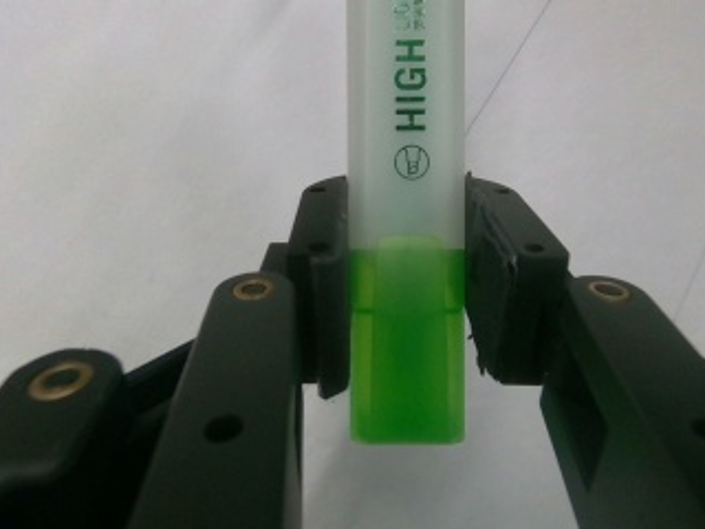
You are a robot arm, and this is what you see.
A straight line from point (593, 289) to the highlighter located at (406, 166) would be 3.9cm long.
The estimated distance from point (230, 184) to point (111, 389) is 11.8cm.
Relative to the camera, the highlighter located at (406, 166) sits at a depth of 8.7cm.
